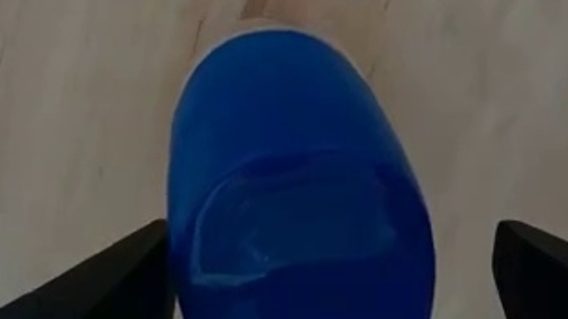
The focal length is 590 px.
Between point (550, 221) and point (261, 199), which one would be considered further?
point (550, 221)

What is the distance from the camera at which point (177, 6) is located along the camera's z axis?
0.540 feet

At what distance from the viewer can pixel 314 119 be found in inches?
3.63

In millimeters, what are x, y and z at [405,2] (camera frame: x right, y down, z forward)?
(34, -44, 166)

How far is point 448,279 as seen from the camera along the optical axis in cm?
18.3

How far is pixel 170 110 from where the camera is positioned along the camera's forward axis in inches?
6.70

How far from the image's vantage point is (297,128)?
89mm

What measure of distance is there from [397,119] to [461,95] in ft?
0.07

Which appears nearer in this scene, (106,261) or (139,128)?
(106,261)

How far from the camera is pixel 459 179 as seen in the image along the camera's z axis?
6.94 inches

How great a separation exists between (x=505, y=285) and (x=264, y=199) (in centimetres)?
4.9

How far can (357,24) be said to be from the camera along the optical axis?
0.548 ft

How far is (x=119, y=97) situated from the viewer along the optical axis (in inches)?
6.66

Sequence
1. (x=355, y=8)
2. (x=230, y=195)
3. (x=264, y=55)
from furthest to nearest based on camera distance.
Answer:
(x=355, y=8) > (x=264, y=55) > (x=230, y=195)

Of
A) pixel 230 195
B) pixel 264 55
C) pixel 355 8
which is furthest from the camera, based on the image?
pixel 355 8

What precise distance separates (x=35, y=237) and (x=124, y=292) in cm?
11.1

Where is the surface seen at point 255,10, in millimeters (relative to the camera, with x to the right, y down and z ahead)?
(-8, -42, 165)

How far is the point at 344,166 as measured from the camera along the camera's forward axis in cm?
8.5

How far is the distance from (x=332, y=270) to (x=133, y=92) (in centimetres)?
10.4

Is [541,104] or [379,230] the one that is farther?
[541,104]

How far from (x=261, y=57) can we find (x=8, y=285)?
114 millimetres

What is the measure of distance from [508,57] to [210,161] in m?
0.11

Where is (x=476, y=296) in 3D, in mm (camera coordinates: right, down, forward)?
(60, 43, 184)
